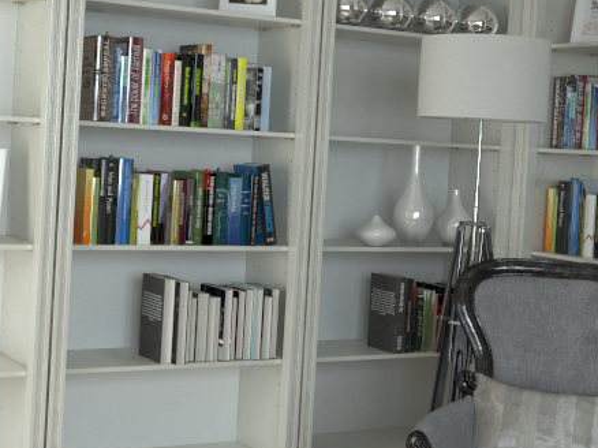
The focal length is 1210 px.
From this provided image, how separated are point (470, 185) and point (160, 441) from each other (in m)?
1.65

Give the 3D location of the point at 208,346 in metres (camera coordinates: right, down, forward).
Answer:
(-0.32, 0.43, 4.26)

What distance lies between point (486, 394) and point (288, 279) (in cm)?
91

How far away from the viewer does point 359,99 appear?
4.90m

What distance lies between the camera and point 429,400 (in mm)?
5228

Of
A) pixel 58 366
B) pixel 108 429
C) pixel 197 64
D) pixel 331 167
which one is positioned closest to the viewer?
pixel 58 366

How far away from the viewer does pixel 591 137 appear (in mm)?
4725

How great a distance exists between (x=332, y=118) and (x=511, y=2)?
0.84 meters

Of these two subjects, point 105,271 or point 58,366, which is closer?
point 58,366

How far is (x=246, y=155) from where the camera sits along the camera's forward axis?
463 centimetres

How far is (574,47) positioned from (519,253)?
0.83 m

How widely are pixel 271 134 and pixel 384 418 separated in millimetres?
1451

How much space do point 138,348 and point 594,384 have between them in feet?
5.27

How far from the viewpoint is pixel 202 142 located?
14.8ft

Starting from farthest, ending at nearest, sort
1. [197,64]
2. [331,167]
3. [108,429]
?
[331,167] > [108,429] > [197,64]

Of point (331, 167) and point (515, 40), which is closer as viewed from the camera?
point (515, 40)

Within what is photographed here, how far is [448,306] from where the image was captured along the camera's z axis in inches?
166

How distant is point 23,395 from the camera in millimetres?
3953

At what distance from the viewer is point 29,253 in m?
3.94

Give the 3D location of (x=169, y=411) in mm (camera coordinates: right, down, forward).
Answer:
(-485, 702, 4550)

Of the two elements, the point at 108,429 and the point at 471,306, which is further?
the point at 108,429

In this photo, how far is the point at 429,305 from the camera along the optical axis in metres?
4.76

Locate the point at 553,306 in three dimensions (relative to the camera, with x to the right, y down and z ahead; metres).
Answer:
(0.80, 0.26, 3.91)
